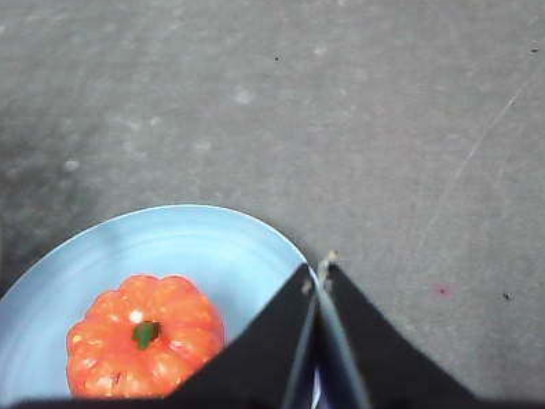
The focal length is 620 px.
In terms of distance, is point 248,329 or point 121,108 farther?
point 121,108

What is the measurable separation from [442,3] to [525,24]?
0.261ft

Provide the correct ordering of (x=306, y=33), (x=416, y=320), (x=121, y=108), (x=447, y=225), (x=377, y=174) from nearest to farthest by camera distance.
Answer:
(x=416, y=320) < (x=447, y=225) < (x=377, y=174) < (x=121, y=108) < (x=306, y=33)

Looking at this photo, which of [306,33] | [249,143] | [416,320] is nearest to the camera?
[416,320]

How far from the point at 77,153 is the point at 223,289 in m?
0.182

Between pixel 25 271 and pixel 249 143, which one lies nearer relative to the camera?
pixel 25 271

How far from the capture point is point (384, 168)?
0.440m

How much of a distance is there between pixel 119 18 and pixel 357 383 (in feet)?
1.944

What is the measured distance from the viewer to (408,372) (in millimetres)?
85

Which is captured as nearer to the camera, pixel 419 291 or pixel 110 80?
pixel 419 291

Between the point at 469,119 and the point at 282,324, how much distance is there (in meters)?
0.400

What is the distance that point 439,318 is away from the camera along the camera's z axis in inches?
14.19

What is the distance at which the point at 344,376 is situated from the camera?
0.301ft

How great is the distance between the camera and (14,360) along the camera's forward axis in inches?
14.54

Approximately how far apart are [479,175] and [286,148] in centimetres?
14.2

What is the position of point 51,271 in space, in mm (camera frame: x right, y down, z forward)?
(-134, 41, 395)

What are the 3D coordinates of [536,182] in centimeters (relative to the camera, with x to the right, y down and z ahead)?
(18.0, -1.5, 41.4)

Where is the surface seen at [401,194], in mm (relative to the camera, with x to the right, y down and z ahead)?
(89, -6, 423)

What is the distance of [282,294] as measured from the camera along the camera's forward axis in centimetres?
11.1

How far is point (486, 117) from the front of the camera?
1.510 feet

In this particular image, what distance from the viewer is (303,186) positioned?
0.440m

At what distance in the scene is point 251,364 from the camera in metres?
0.088
